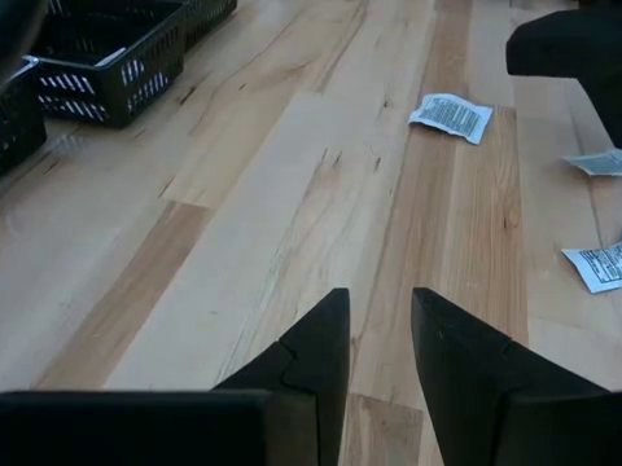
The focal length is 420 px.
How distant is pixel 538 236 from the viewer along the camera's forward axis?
0.769ft

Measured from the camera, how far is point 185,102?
0.34 metres

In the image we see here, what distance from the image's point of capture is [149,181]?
0.892ft

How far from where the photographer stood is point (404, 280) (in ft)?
0.71

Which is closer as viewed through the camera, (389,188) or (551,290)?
(551,290)

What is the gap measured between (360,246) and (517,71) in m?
0.14

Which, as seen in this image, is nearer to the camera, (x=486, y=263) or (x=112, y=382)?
(x=112, y=382)

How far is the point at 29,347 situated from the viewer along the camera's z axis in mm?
196

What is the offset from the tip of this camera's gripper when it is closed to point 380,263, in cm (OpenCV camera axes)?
(1.9, -0.4, 11.6)

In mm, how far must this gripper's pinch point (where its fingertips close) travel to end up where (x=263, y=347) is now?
99

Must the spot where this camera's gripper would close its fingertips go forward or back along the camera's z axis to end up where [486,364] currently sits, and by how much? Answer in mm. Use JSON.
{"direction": "back", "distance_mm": 44}

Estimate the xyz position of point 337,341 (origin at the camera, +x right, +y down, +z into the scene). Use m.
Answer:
(0.005, 0.020, 0.076)

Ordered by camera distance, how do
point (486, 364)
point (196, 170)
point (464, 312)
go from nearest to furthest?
point (486, 364) → point (464, 312) → point (196, 170)

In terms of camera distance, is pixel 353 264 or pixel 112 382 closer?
pixel 112 382

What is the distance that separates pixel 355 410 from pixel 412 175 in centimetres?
15.9

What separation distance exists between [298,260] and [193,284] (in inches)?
2.15

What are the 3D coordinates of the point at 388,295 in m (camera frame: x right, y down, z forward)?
(0.039, 0.032, 0.210)

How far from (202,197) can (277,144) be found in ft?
0.23

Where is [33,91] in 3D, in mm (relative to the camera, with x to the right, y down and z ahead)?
(-172, -88, 274)

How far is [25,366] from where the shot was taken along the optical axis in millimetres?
190

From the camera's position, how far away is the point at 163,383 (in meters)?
0.18

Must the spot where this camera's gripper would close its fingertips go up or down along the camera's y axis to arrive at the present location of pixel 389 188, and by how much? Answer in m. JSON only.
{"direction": "up", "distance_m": 0.049}

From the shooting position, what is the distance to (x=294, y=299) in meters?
0.21

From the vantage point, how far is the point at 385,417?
16.9 centimetres

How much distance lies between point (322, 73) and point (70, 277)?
0.843ft

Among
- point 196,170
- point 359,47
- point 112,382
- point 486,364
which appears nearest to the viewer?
point 486,364

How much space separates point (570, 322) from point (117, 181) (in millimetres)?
271
